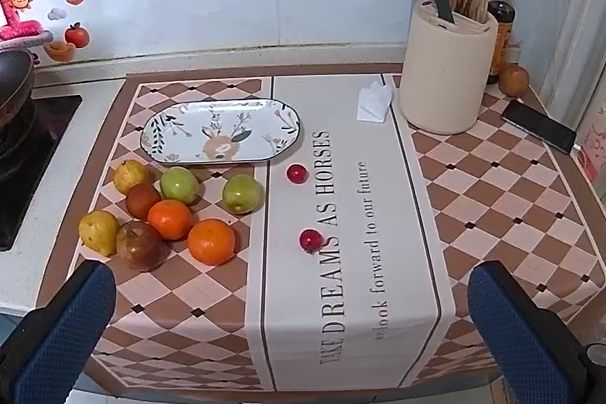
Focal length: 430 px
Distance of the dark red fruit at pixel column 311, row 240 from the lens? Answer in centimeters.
Close to 57.4 cm.
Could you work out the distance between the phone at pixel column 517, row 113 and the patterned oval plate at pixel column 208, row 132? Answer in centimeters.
They're about 59.5 cm apart.
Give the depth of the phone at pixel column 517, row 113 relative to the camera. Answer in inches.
About 29.8 in from the camera.
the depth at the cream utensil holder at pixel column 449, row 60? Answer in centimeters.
Estimated at 63.6 cm.
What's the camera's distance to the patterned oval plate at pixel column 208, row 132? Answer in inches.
About 29.4 in.
